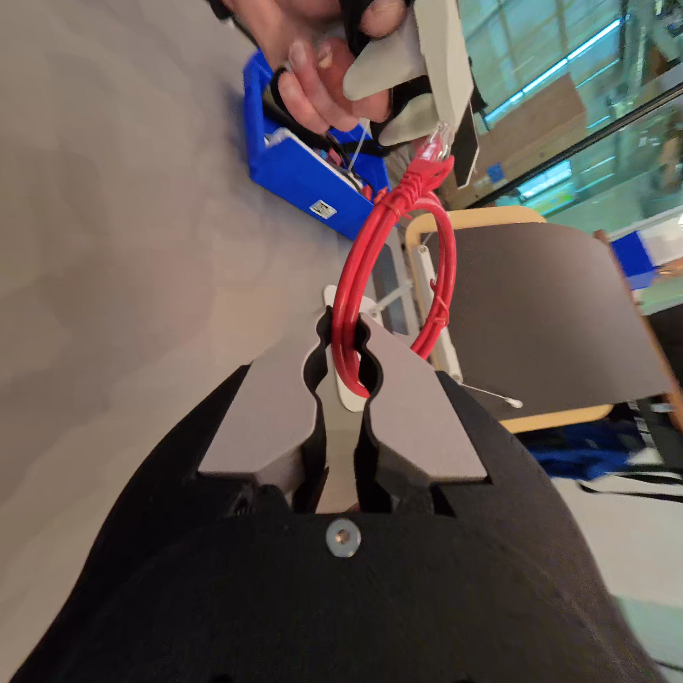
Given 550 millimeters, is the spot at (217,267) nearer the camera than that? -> Yes.
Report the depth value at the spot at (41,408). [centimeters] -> Approx. 21.5 centimeters.
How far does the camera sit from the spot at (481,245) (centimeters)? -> Approx. 43.7 centimeters.
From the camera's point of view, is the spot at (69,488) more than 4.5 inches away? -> Yes.
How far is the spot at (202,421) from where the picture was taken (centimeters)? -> Approx. 7.5 centimeters.
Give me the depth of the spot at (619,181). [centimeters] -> Approx. 419.7 centimeters.
